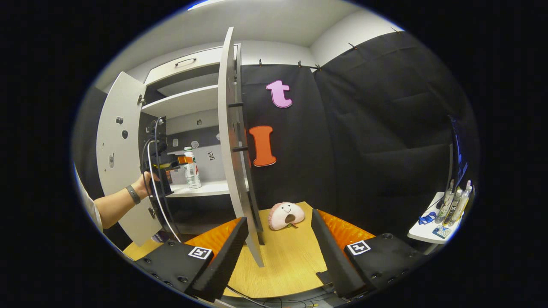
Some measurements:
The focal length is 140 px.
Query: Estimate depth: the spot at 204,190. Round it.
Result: 45 centimetres
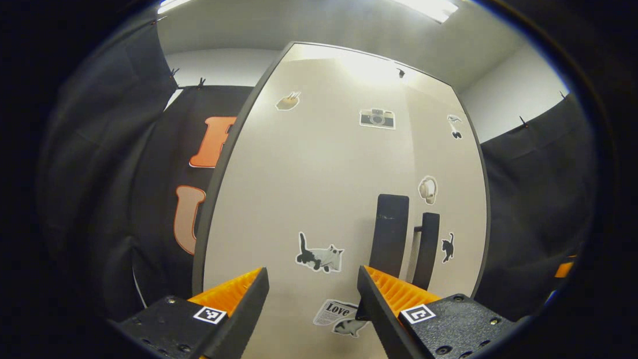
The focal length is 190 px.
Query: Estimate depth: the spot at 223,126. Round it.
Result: 76 centimetres
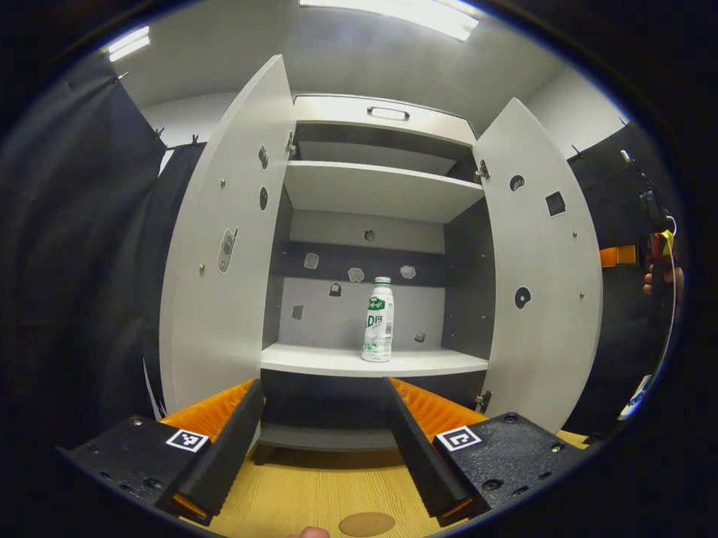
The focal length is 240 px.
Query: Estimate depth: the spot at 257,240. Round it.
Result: 33 centimetres
